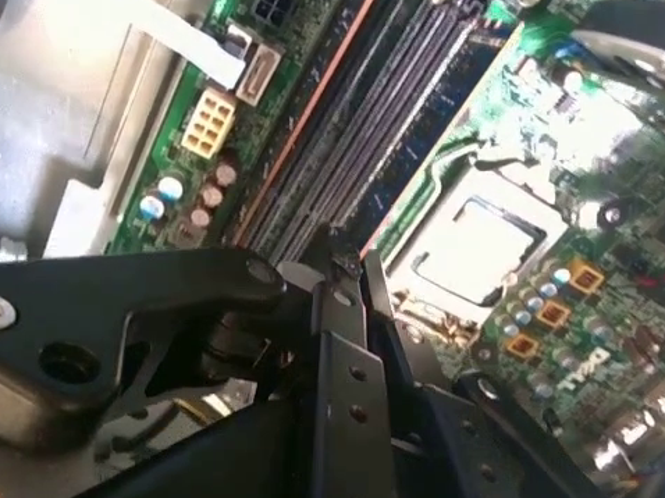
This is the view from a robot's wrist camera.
Q: the square silver processor near (483,238), width
A. 11.9 cm B. 25.8 cm C. 2.5 cm D. 5.5 cm
A: D.
Q: How far is the square silver processor near (483,238) from where the picture was taken?
A. 20.1 cm B. 9.8 cm C. 41.2 cm D. 4.8 cm
A: A.
